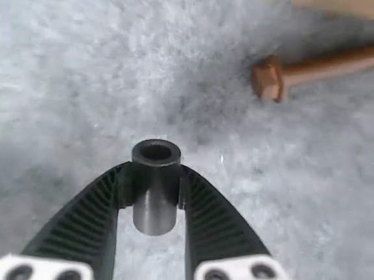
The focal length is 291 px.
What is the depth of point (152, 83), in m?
0.135
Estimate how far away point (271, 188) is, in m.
0.157
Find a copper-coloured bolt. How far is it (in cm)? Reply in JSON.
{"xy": [309, 72], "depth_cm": 11.8}
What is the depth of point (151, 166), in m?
0.108
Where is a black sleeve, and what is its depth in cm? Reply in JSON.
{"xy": [154, 213], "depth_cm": 11.4}
